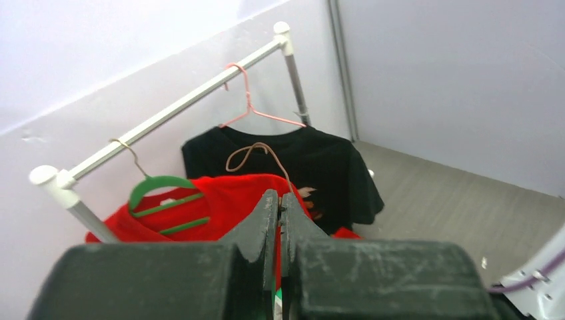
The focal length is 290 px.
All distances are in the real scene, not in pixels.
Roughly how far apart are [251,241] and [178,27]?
26.15 inches

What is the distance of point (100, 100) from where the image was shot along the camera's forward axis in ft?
1.863

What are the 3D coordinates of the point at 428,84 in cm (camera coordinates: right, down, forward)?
(42.7, -22.7, 83.7)

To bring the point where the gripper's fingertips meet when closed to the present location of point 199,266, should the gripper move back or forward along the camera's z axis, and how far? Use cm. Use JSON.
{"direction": "back", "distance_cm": 11.6}

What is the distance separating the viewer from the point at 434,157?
964mm

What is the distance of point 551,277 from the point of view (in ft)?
1.147

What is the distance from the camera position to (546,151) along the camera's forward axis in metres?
0.720

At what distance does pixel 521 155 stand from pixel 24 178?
1142 millimetres

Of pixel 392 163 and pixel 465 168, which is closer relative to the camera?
pixel 465 168

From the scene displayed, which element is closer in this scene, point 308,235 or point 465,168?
point 308,235

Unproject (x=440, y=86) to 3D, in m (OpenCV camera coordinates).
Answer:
(0.450, -0.215, 0.816)

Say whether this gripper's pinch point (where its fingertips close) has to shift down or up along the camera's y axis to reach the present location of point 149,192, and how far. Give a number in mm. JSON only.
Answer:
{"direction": "down", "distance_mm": 37}

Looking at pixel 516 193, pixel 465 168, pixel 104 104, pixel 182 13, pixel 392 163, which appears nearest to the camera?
pixel 104 104

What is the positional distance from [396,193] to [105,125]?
80.1 cm

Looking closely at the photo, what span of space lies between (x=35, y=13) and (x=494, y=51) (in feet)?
3.059

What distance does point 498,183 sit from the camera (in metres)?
0.817

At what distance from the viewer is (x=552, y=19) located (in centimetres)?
57.7

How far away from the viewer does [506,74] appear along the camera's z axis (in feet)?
2.248

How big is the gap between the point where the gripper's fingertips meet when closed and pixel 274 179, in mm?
350

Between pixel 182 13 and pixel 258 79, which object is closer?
pixel 182 13

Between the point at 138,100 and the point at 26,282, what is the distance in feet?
1.390

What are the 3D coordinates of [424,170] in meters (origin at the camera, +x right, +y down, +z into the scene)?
(0.464, 0.028, 0.935)

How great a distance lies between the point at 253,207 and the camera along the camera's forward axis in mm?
522

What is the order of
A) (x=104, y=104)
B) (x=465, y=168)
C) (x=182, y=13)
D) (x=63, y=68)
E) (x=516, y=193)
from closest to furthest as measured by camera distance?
(x=63, y=68), (x=104, y=104), (x=182, y=13), (x=516, y=193), (x=465, y=168)

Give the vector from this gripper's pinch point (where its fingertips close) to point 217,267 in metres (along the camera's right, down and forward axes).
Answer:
(-0.005, -0.005, -0.116)

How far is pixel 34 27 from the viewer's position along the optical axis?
476 millimetres

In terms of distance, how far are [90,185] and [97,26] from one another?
31.7 centimetres
